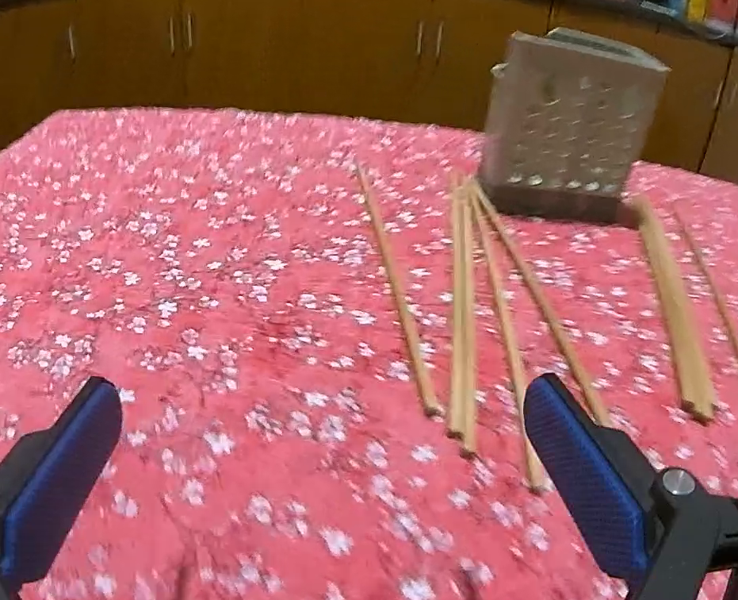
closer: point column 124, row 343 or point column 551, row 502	Point column 551, row 502.
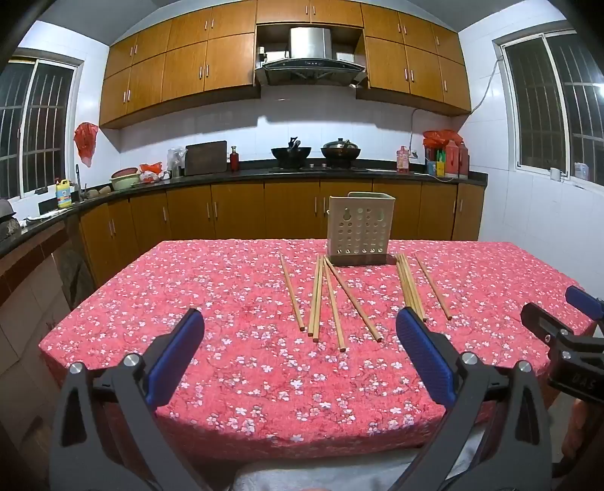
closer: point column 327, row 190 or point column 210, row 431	Point column 210, row 431.
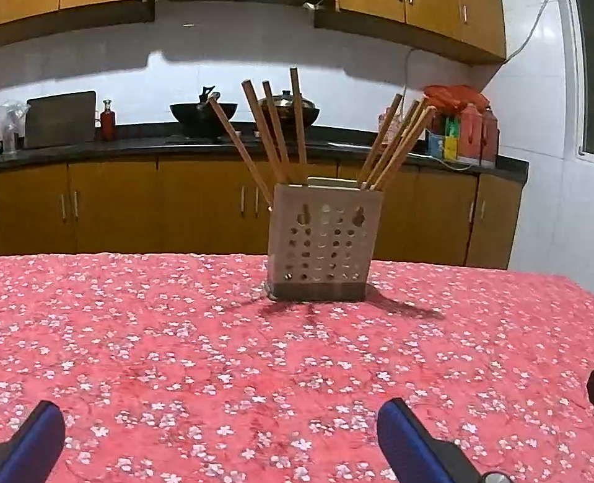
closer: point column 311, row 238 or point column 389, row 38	Point column 311, row 238.
